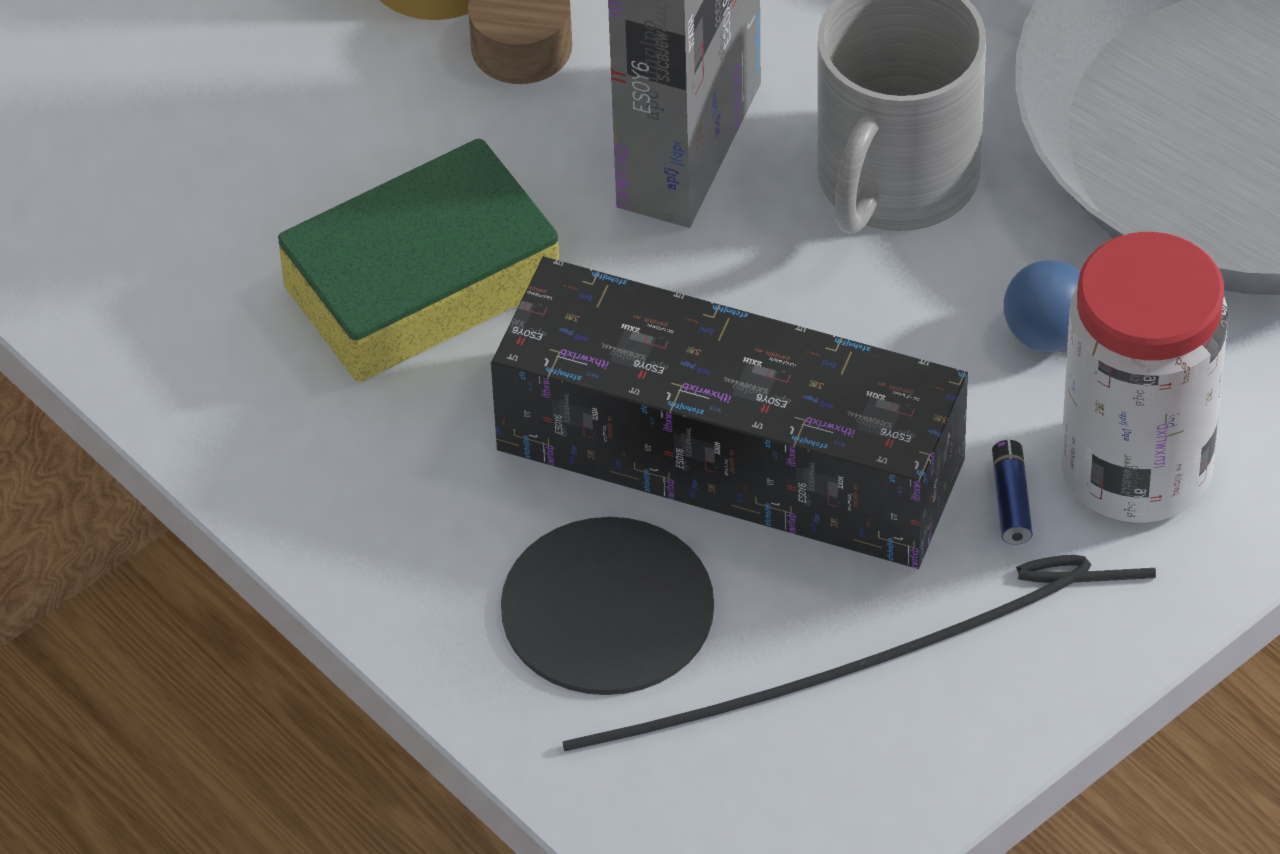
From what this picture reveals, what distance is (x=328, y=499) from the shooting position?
8.374 feet

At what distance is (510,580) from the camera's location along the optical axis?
2517 millimetres

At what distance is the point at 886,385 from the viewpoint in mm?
2501

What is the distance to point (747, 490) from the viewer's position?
2520 mm

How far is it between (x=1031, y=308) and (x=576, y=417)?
0.220 meters

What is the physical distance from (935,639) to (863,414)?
0.106 m

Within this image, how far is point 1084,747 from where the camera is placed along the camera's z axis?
245.9 centimetres

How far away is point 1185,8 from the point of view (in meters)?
2.719

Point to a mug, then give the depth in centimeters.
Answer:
(899, 110), 257.3 centimeters

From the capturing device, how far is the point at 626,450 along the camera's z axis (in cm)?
252.9

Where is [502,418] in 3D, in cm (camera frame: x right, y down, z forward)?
(-6.3, -0.4, 254.5)

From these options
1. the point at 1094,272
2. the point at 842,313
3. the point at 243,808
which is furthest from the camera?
the point at 243,808

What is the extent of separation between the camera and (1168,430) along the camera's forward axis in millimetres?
2474

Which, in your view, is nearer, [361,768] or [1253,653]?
[1253,653]

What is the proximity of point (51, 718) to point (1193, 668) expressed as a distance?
117.3cm

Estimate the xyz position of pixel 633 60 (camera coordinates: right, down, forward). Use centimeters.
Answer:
(-0.3, -16.9, 256.3)

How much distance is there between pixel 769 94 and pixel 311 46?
0.227 metres
